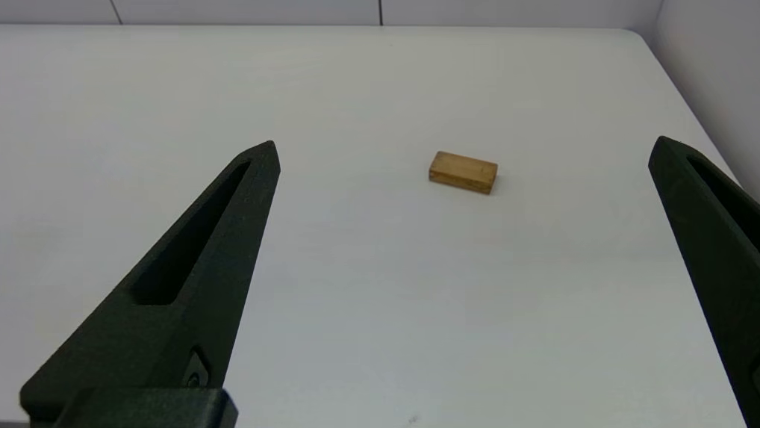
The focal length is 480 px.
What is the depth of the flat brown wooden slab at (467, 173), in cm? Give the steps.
Actual size ≈ 6.0 cm
Edges: (430, 165), (495, 180)
Size in the image = sqrt((495 - 430)^2 + (180 - 165)^2) = 67 px
Depth = focal length * actual size / size in the image = 480 * 6.0 / 67 = 43.0 cm
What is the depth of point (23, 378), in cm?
30.4
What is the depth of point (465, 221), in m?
0.40
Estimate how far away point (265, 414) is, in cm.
28.5
